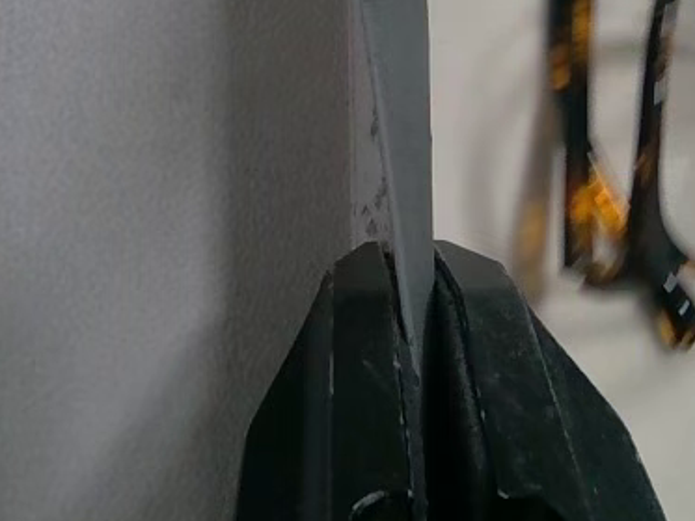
Query: How far does the surface at (82, 30) sit from the surface at (19, 47), in cm? Use a full sentence.
Result: The surface at (19, 47) and the surface at (82, 30) are 1.0 cm apart.
Query: Please give distance of the surface at (99, 209) from the surface at (500, 417). [cm] Reply in plain English.
Result: Straight-line distance, the surface at (99, 209) to the surface at (500, 417): 6.9 cm.
Query: How far does the surface at (82, 30) lie from the point of view of this shot, in cm? Use a full sentence.
Result: The surface at (82, 30) appears at a camera distance of 11.6 cm.
Query: Work out how far the surface at (19, 47) is from the camera's viewpoint. [cm] Use a full sentence.
Result: The photo places the surface at (19, 47) at a depth of 11.4 cm.
Query: Find the depth of the surface at (328, 352). [cm] Use a full sentence.
Result: The surface at (328, 352) has a depth from the camera of 7.1 cm.
Query: Need depth of the surface at (550, 427) from the camera. [cm] Use a full sentence.
Result: From the lens, the surface at (550, 427) is about 6.5 cm away.
Query: Tell me the distance between the camera and the surface at (99, 209). [cm] Use a full sentence.
Result: The z-distance from the camera to the surface at (99, 209) is 10.8 cm.
Query: Quick one: depth of the surface at (500, 417), in cm? Use a full sentence.
Result: The surface at (500, 417) appears at a camera distance of 6.5 cm.
